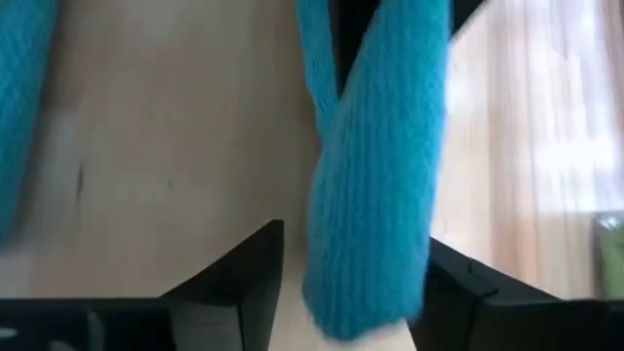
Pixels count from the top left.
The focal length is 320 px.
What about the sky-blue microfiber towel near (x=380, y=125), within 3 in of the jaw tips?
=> Yes.
